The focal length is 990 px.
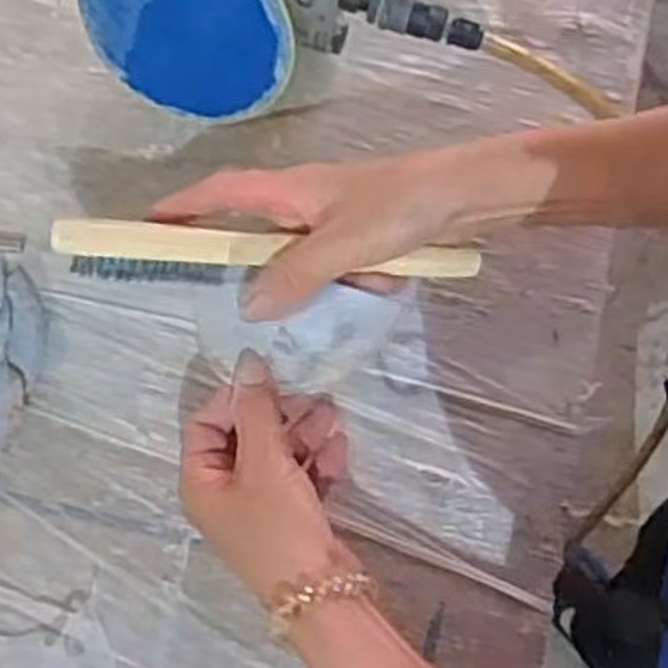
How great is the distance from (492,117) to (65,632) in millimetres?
363

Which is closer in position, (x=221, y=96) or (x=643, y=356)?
(x=221, y=96)

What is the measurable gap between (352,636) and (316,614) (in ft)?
0.056

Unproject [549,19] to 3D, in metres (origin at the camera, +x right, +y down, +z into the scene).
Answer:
(0.129, -0.188, 0.591)

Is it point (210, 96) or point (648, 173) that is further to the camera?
point (210, 96)

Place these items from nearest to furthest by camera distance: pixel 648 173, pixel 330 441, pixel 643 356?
pixel 648 173, pixel 330 441, pixel 643 356

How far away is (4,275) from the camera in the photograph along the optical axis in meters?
0.542

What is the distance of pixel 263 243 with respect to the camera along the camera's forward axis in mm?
472

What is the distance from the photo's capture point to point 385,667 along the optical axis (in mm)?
393

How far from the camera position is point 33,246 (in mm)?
556

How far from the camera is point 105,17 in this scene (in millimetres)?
540

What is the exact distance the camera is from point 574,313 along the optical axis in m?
0.541

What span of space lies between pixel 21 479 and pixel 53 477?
1.6 cm

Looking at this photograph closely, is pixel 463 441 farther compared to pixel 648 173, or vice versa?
pixel 463 441

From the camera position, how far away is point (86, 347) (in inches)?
21.30

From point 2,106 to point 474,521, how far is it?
355mm

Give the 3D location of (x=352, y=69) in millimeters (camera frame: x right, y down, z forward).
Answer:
(11, -156, 587)

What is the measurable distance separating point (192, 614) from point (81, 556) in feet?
0.211

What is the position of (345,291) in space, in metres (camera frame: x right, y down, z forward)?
(0.006, -0.020, 0.470)

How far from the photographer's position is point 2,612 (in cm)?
49.9

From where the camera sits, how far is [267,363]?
1.555 feet

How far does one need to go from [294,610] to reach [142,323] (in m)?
0.207

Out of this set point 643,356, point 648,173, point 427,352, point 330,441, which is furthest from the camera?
point 643,356
